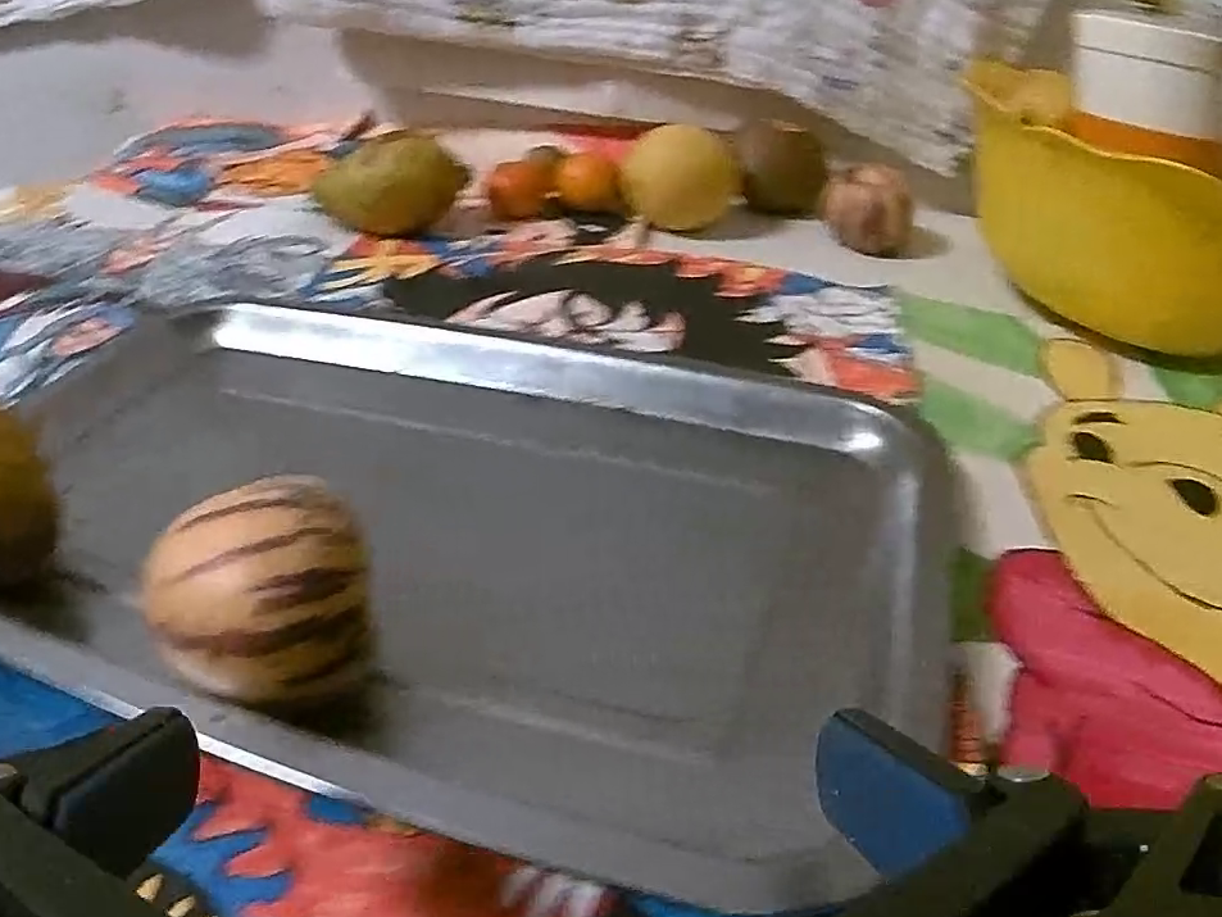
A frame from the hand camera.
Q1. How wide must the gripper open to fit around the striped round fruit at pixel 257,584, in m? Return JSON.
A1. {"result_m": 0.048}

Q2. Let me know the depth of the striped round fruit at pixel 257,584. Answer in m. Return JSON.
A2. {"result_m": 0.186}

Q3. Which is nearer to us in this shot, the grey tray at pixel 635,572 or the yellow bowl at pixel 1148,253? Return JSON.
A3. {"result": "grey tray"}

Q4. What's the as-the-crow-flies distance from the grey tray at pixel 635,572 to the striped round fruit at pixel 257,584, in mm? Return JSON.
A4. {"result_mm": 112}

